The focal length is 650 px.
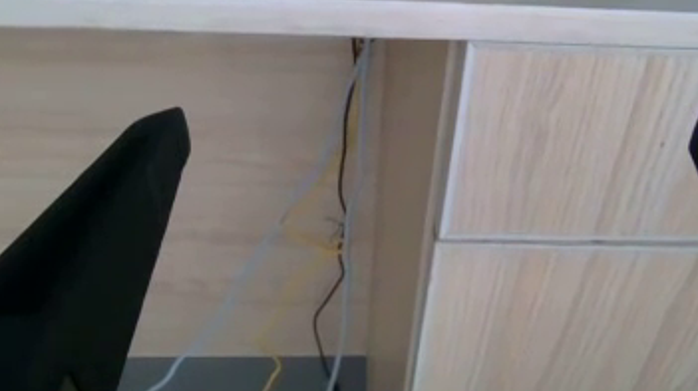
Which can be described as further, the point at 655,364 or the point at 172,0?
the point at 655,364

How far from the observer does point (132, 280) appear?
0.339ft

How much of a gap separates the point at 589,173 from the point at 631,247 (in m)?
0.08

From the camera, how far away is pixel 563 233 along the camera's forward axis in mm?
427

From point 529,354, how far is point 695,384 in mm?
167

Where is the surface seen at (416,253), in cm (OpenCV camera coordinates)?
(4.8, 4.1, 46.4)

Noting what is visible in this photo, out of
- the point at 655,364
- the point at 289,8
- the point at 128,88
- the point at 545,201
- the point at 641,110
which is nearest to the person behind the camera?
the point at 289,8

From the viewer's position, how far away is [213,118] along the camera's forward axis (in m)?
0.87

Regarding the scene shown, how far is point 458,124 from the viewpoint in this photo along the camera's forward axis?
362mm

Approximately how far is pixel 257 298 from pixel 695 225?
2.671ft

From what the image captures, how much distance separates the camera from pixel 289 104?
2.788 ft

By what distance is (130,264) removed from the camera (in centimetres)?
10.2

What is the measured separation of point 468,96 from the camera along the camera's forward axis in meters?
0.35

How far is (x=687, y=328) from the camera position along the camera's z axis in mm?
505

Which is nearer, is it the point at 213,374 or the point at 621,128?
the point at 621,128

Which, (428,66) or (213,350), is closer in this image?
(428,66)

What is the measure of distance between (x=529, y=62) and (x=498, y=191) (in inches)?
3.73

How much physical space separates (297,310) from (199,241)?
0.700ft

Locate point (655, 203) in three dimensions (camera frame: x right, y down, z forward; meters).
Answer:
(0.199, 0.005, 0.409)

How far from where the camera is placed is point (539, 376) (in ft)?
1.76

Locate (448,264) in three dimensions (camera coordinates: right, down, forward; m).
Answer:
(0.068, 0.048, 0.447)

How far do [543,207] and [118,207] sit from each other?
0.35 meters

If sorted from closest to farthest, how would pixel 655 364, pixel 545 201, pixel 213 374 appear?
pixel 545 201, pixel 655 364, pixel 213 374
